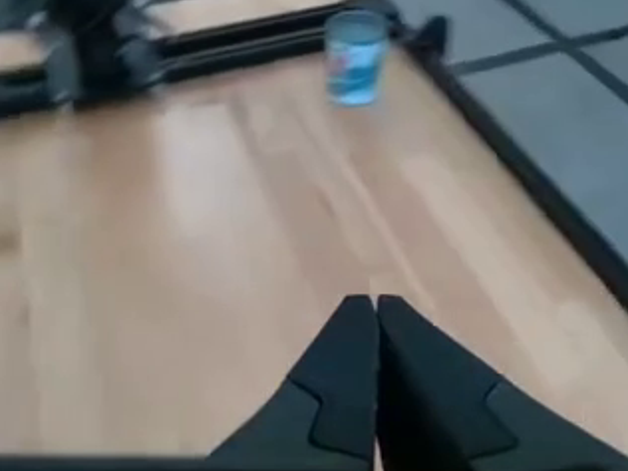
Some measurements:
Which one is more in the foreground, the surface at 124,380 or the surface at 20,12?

surface at 124,380

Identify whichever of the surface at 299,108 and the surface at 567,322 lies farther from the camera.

surface at 299,108

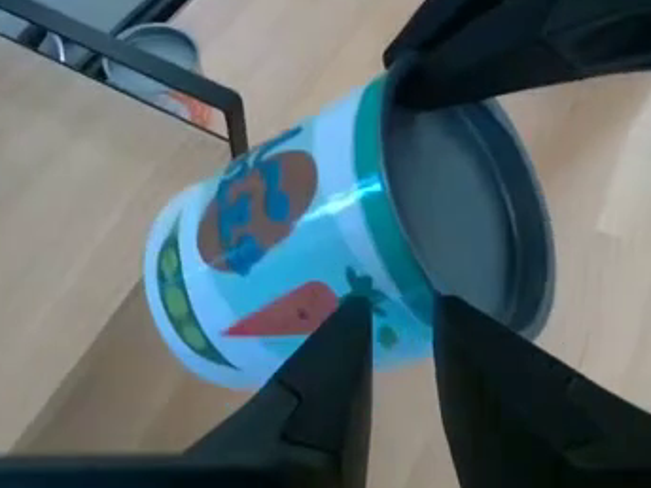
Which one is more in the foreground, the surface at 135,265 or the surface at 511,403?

surface at 511,403

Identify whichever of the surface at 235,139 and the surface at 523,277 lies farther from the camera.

surface at 235,139

